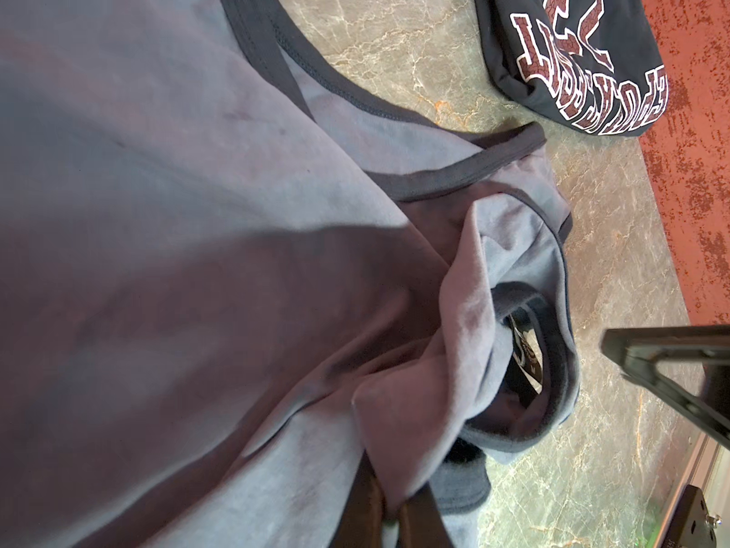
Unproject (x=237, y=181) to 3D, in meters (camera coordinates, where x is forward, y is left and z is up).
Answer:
(0.136, 0.054, 0.037)

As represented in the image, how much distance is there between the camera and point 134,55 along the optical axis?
132 millimetres

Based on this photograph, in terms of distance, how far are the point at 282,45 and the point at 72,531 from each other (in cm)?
21.1

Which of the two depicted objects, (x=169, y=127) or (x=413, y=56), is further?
(x=413, y=56)

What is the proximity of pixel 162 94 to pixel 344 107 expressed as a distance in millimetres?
91

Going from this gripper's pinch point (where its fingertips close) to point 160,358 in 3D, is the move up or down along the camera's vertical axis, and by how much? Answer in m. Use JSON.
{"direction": "up", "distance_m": 0.020}

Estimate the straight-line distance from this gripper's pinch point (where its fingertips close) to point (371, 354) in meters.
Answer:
0.063

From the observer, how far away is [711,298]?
1.360 feet

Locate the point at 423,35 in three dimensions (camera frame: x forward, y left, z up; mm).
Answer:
(224, -44, 165)

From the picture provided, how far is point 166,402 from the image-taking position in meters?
0.124

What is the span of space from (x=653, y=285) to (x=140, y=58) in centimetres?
51.2

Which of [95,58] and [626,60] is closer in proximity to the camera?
[95,58]

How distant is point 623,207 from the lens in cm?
34.4

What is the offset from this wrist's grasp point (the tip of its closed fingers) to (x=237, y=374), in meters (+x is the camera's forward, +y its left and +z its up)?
(0.041, 0.060, 0.011)

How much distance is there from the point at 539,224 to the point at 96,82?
0.219 metres

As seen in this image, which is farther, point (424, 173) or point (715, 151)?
point (715, 151)

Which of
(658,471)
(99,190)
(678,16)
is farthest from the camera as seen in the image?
(678,16)

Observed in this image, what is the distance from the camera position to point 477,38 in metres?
0.255

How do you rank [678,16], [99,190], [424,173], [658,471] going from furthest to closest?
[678,16], [658,471], [424,173], [99,190]

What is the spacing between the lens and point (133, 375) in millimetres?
121

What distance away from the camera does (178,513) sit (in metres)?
0.123

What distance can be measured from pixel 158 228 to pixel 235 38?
98 millimetres

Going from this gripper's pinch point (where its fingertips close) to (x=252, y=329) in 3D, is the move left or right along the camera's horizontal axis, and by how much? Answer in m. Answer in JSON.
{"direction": "left", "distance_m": 0.056}

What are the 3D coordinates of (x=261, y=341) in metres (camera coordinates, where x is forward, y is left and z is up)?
(0.140, 0.045, -0.028)

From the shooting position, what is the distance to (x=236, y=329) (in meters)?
0.136

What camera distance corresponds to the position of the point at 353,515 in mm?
64

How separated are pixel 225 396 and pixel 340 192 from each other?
0.315ft
